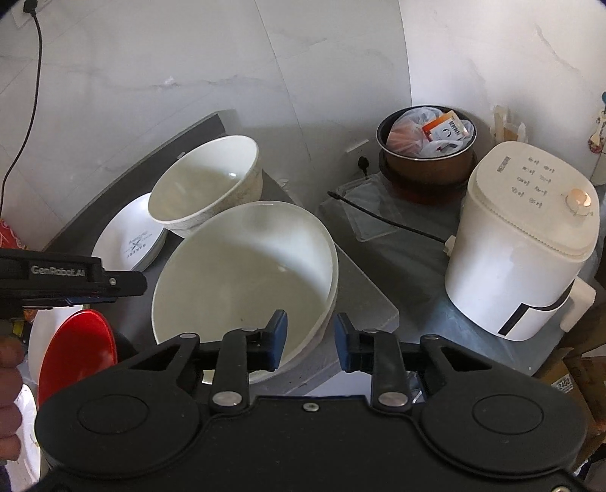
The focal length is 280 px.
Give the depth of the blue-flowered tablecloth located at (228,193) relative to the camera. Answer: There isn't a blue-flowered tablecloth in this view.
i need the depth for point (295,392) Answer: 22cm
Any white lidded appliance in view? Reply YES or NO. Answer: YES
